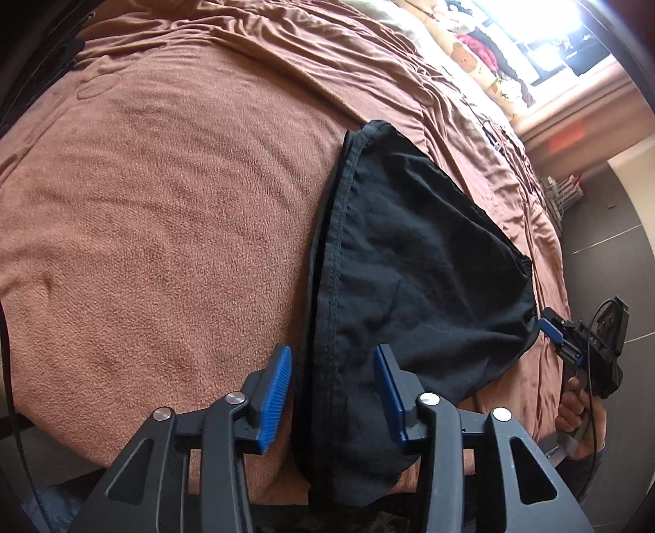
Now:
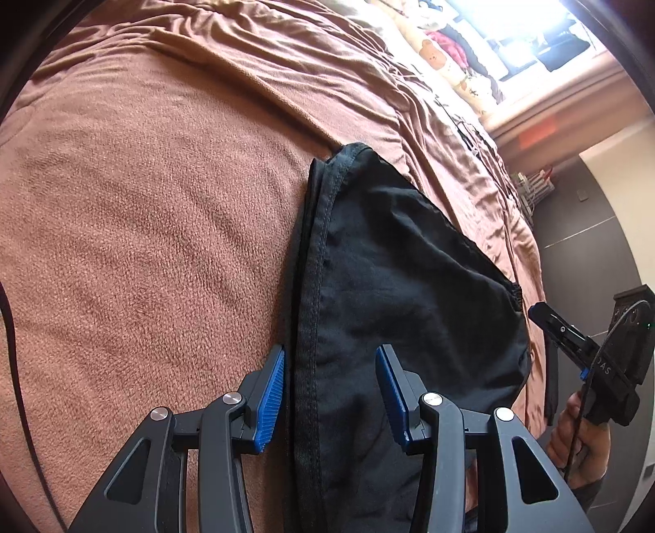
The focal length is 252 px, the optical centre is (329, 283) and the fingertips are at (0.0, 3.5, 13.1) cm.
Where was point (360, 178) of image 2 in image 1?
[381, 143]
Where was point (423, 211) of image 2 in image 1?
[433, 175]
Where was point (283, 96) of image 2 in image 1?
[325, 87]
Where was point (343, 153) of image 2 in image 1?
[368, 125]
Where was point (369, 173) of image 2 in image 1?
[389, 141]
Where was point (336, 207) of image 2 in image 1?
[363, 162]
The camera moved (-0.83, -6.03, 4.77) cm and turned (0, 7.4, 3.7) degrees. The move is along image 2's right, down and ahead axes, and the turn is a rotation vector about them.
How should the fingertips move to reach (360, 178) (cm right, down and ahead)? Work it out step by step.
Match in image 1: (381, 143)
Lens distortion: too large to triangulate
Estimated depth ≈ 17.8 cm
Right of the camera ≈ 2.4 cm
Down from the camera ≈ -8.0 cm
From the fingertips = (right, down, depth) - fingertips = (2.4, -8.0, 17.8) - (0.0, 3.5, 13.1) = (2.4, -11.5, 4.7) cm
Would closing now pinch that exact spot? no
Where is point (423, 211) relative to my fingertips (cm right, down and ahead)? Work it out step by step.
Match in image 1: (433, 175)
Lens distortion: too large to triangulate
Estimated depth ≈ 20.3 cm
Right of the camera ≈ 8.2 cm
Down from the camera ≈ -6.3 cm
From the fingertips = (right, down, depth) - fingertips = (8.2, -6.3, 20.3) - (0.0, 3.5, 13.1) = (8.2, -9.8, 7.2) cm
Would closing now pinch that exact spot? no
